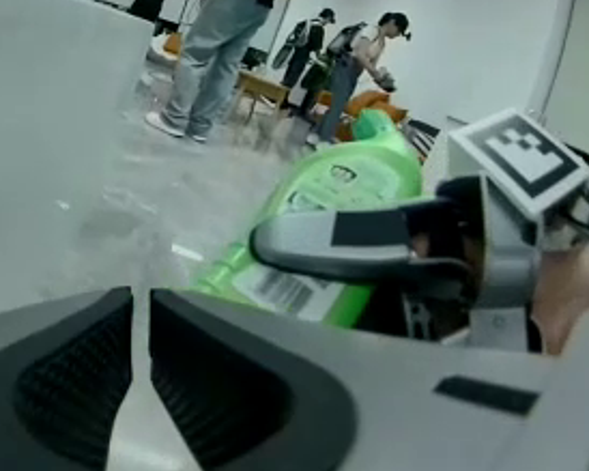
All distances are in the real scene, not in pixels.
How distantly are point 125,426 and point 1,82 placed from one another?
0.560 m

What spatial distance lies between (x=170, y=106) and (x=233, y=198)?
0.763 meters

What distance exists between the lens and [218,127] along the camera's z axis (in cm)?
236.5

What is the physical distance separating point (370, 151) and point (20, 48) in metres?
0.281

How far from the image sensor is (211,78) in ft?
5.850

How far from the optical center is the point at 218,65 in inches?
69.36

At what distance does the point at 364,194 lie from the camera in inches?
9.14

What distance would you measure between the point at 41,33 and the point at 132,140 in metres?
1.381

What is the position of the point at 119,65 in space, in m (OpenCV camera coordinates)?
(-0.295, -0.299, 0.468)

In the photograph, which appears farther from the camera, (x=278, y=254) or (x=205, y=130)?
(x=205, y=130)

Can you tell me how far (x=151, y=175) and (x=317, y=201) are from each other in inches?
45.63

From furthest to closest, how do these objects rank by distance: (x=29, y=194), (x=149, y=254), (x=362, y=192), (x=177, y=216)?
(x=177, y=216)
(x=149, y=254)
(x=29, y=194)
(x=362, y=192)

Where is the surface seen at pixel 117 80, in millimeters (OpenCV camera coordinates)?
(-313, -282, 494)

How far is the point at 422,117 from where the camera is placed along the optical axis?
3.535 m

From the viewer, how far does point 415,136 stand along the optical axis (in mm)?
2842

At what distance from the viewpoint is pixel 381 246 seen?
0.593 ft

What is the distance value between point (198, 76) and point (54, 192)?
1562 millimetres

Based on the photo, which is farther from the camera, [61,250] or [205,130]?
[205,130]

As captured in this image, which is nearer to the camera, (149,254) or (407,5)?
(149,254)

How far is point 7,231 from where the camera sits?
28.2cm

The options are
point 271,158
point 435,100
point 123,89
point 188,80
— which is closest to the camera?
point 123,89

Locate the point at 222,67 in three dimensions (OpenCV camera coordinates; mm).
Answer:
(-369, -987, 1768)

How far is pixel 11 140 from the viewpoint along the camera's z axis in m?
0.206
